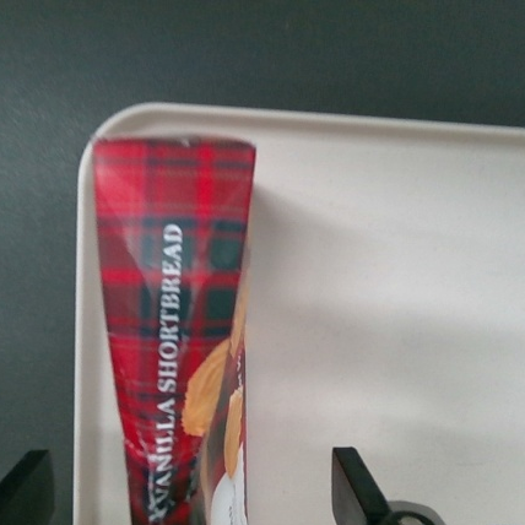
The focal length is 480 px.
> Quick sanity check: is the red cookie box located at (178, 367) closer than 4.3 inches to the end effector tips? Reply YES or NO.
YES
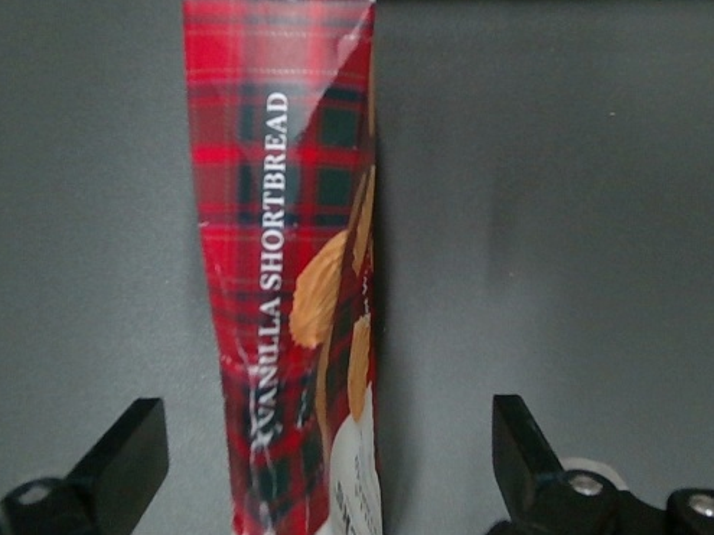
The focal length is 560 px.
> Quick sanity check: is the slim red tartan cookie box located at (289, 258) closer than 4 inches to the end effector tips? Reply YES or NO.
YES
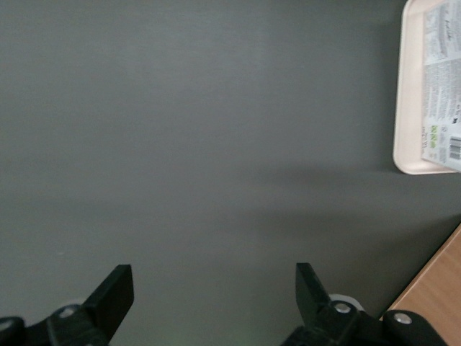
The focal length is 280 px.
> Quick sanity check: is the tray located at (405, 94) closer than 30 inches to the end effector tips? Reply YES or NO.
YES
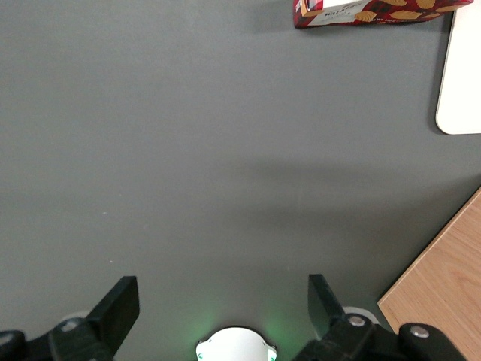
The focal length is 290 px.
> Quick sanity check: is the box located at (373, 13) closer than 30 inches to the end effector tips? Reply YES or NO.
YES
